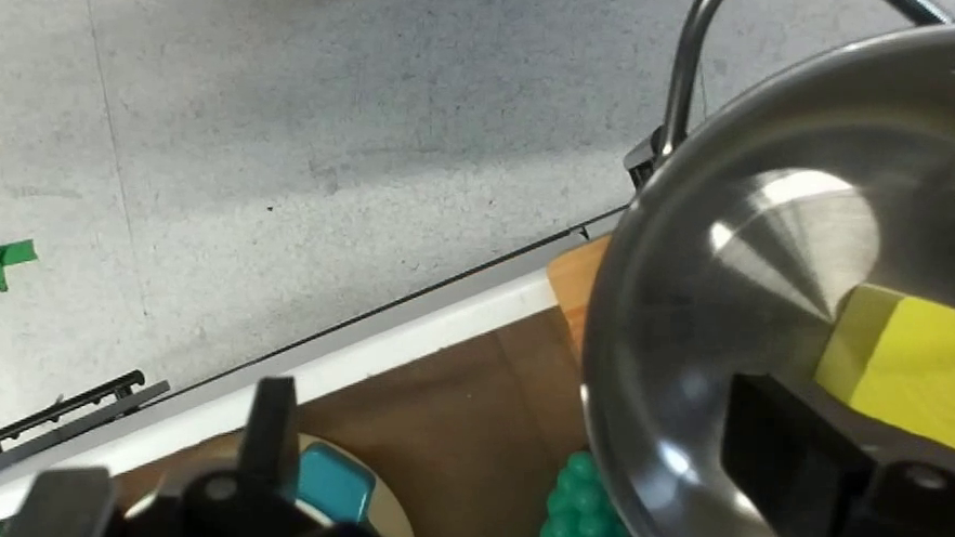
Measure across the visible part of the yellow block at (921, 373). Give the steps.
True size ≈ 3.4 cm
Edges: (901, 430), (946, 304)
Apparent size = √((946 − 901)² + (430 − 304)²) = 134 px
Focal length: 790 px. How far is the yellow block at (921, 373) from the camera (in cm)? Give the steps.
Distance from the camera = focal length × true size ÷ apparent size = 790 × 3.4 ÷ 134 = 20.0 cm
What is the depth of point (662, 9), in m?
0.755
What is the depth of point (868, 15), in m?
0.715
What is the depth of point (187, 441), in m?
0.296
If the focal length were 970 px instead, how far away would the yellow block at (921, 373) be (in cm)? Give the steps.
Distance from the camera = focal length × true size ÷ apparent size = 970 × 3.4 ÷ 134 = 24.6 cm
